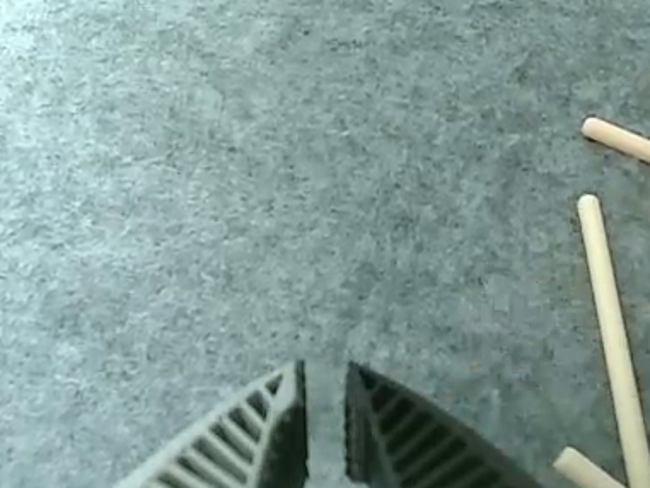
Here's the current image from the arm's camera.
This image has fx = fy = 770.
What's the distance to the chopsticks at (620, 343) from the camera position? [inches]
about 7.1 inches
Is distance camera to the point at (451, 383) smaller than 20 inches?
yep
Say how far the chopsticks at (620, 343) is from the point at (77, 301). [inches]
about 5.3 inches
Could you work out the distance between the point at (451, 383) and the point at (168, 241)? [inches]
about 3.2 inches
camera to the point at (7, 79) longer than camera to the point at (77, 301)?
yep
